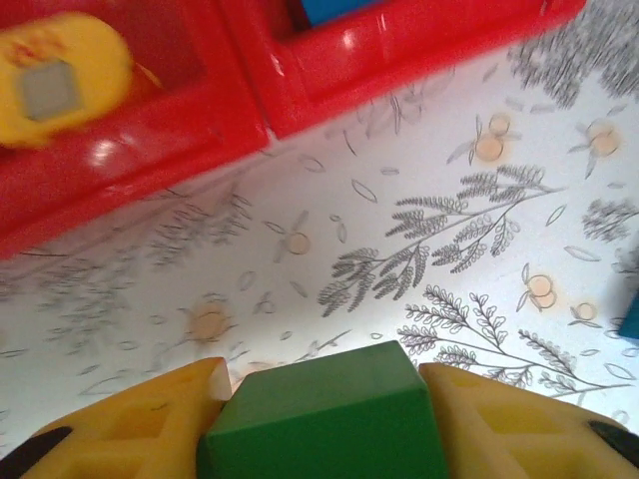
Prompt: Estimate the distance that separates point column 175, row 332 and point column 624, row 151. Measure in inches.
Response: about 7.9 in

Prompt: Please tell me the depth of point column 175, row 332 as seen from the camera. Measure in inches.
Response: about 6.2 in

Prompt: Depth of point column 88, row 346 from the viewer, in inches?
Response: about 6.2 in

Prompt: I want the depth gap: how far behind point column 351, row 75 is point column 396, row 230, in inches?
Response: about 1.2 in

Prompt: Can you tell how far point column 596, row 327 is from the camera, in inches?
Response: about 6.0 in

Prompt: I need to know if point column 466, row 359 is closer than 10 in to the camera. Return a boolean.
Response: true

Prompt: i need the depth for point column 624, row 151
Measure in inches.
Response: about 6.3 in

